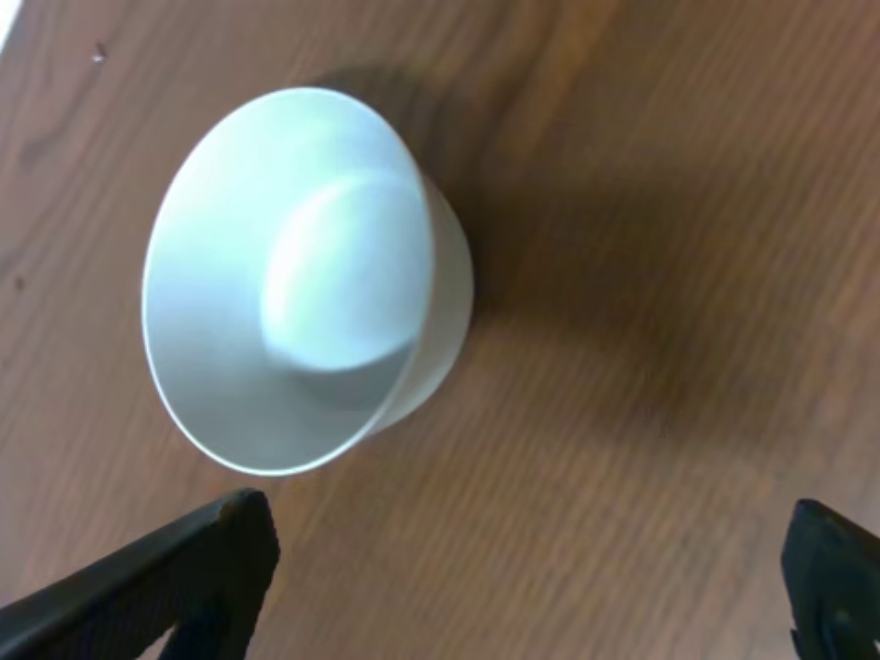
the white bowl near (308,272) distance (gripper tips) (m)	0.173
